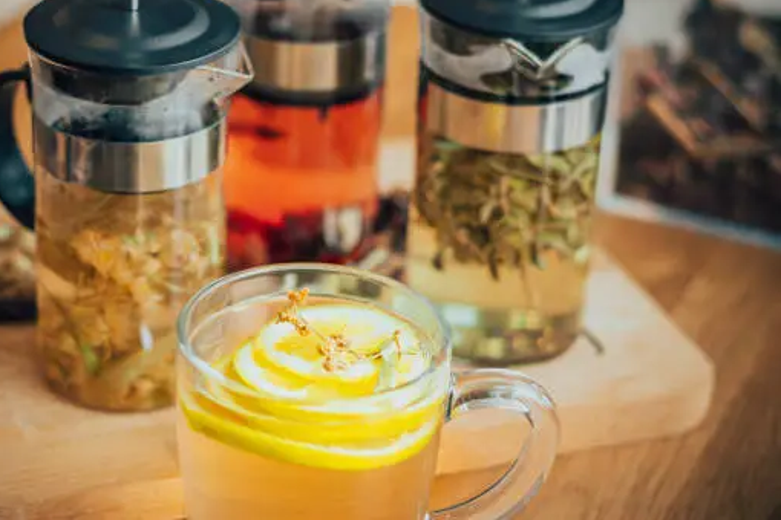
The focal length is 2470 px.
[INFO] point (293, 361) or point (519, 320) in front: point (293, 361)
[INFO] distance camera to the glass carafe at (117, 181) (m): 0.920
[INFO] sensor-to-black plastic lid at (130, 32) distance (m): 0.905
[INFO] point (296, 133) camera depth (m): 1.033
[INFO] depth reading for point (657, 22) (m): 1.133
